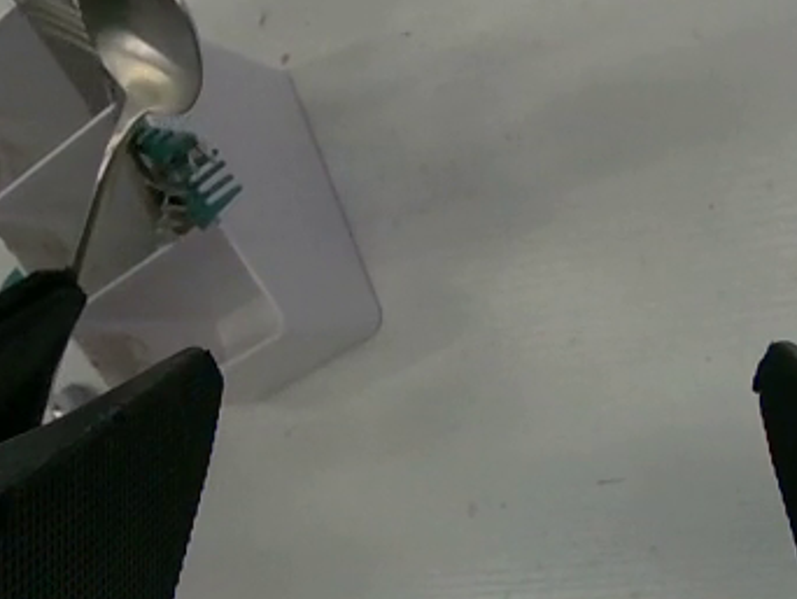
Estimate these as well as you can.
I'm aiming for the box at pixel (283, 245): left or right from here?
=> Left.
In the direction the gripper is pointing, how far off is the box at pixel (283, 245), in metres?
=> 0.157 m.
